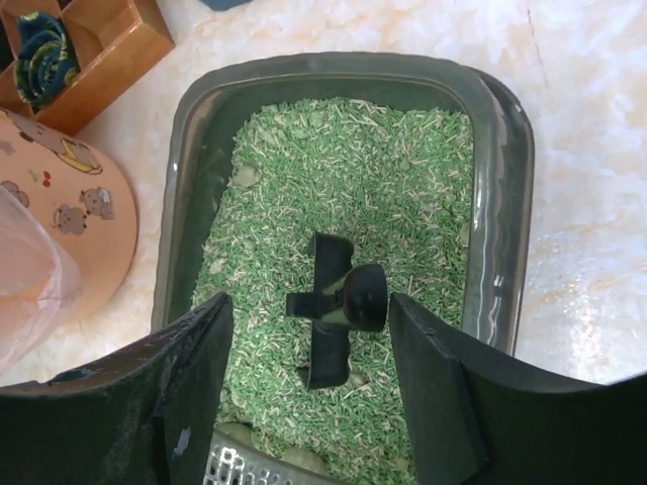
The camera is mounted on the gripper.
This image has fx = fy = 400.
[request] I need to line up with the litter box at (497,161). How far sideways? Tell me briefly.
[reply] Around 94 millimeters right.
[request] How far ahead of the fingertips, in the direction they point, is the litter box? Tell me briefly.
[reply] It's 84 millimeters.
